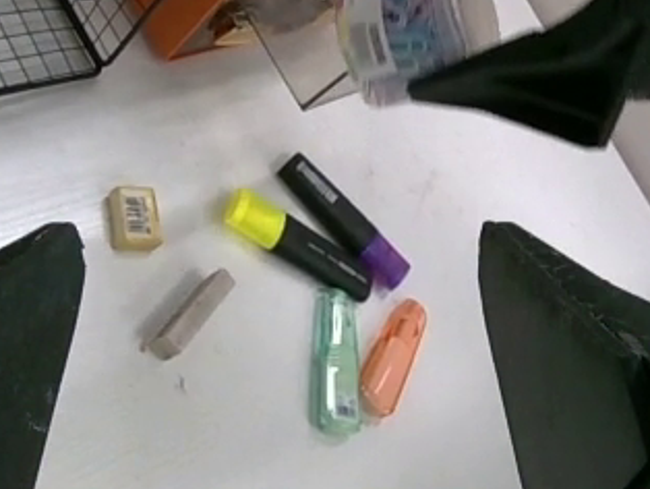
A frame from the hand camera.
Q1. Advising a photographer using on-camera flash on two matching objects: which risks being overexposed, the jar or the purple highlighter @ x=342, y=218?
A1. the jar

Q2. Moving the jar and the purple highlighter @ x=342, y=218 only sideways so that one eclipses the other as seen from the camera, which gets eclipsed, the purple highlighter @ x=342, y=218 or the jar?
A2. the purple highlighter

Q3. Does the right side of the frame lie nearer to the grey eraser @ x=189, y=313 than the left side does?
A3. no

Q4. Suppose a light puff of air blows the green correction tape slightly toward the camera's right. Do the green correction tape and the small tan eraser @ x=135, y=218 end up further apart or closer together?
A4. further apart

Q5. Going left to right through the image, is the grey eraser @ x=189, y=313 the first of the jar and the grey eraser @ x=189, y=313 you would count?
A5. yes

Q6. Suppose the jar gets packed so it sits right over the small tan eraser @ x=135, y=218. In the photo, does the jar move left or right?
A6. left

